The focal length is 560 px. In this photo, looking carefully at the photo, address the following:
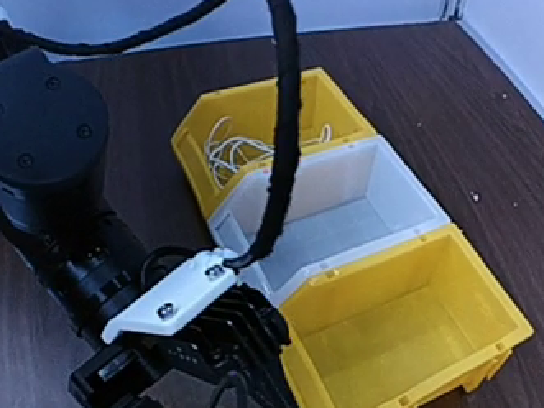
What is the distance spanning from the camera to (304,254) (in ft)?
1.740

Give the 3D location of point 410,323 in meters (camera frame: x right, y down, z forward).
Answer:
(0.123, 0.106, 0.481)

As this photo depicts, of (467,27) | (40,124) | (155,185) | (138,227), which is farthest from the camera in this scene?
(467,27)

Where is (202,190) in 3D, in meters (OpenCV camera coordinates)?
(-0.066, -0.013, 0.532)

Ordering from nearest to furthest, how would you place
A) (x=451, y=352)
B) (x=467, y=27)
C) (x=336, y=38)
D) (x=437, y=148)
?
1. (x=451, y=352)
2. (x=437, y=148)
3. (x=336, y=38)
4. (x=467, y=27)

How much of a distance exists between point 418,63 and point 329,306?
451 mm

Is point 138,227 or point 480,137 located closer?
point 138,227

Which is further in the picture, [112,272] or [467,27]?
[467,27]

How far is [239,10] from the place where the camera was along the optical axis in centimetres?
79.2

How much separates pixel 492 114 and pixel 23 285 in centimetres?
59.4

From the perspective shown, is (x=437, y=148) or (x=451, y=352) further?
(x=437, y=148)

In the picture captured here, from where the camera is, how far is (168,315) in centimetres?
20.3

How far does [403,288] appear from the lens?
0.487m

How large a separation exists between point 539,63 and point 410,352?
0.491 meters

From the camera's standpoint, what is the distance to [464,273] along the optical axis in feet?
1.464

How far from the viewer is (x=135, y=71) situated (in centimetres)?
71.9

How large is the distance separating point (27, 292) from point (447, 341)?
384mm

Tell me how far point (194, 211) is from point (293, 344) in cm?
19.9

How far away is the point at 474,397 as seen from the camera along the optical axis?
436mm

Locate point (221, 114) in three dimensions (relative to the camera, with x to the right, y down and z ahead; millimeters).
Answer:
(-53, -94, 579)

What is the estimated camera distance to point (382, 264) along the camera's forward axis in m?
0.437

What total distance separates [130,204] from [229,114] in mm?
140

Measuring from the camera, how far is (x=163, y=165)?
60.3 cm
